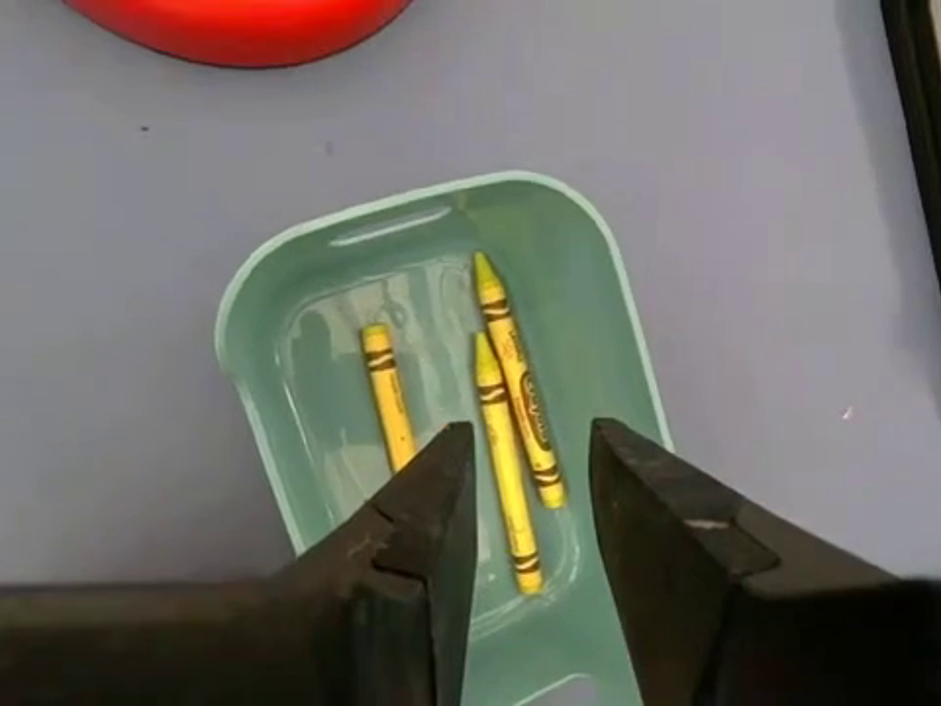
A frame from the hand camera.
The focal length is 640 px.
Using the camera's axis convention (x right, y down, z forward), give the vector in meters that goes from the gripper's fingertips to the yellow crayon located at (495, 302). (-0.002, -0.036, 0.101)
